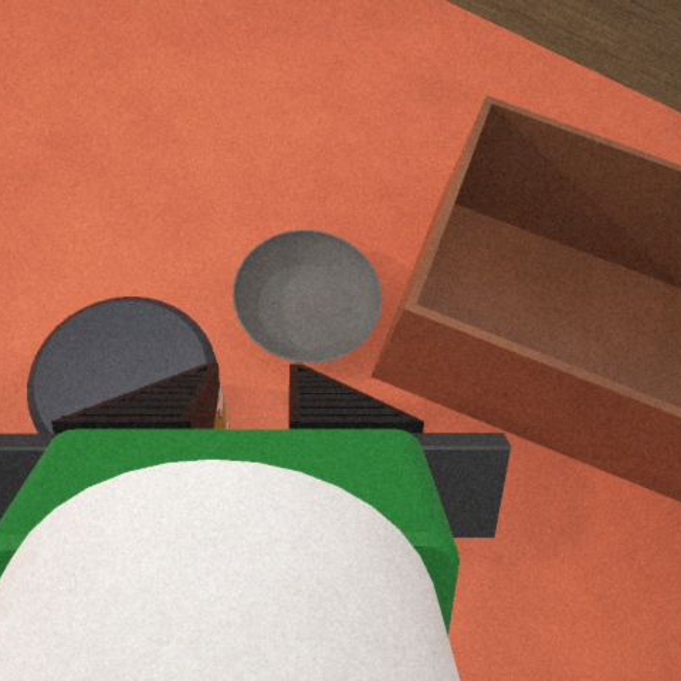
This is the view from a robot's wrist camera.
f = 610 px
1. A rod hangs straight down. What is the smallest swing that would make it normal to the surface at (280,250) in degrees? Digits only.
50
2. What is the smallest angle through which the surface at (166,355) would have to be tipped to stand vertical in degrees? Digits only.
90
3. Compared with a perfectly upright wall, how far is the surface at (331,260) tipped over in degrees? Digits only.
46
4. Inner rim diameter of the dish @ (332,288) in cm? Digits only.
9
